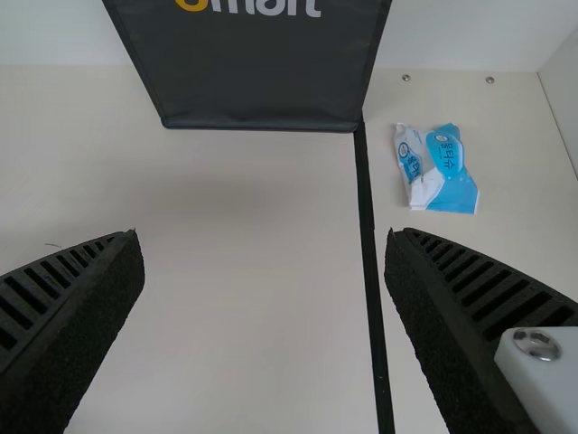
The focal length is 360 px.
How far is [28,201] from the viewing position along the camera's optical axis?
0.485m

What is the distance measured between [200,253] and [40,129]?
13.11 inches

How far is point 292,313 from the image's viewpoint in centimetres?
42.5

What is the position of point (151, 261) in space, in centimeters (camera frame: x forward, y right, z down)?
(45.0, -17.6, 5.7)

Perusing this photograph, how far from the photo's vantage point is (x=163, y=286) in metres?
0.437

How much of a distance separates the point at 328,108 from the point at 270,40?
0.134 meters

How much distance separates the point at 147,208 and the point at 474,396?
47.8 centimetres

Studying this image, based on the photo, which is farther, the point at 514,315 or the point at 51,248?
the point at 51,248

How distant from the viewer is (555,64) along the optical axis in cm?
55.8

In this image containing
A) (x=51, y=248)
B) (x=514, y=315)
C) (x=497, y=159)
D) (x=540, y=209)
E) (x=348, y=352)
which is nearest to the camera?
(x=514, y=315)

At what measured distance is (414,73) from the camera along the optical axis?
595 millimetres

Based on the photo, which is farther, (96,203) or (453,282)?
(96,203)

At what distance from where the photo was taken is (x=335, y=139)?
0.534 m

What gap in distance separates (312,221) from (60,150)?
387 millimetres

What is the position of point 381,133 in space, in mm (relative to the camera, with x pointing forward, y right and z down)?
(540, 140, -127)

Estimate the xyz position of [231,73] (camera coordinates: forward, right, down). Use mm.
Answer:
(448, -74, -181)

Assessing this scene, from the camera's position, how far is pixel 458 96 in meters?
0.574

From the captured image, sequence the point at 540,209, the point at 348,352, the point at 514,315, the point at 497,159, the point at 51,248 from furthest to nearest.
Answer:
the point at 497,159 > the point at 540,209 > the point at 51,248 > the point at 348,352 > the point at 514,315

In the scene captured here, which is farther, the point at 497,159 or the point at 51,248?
the point at 497,159

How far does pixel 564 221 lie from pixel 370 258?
27.7 centimetres

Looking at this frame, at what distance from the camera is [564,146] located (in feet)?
1.748

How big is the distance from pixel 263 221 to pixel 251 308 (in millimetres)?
116

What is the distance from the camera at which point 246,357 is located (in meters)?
0.403
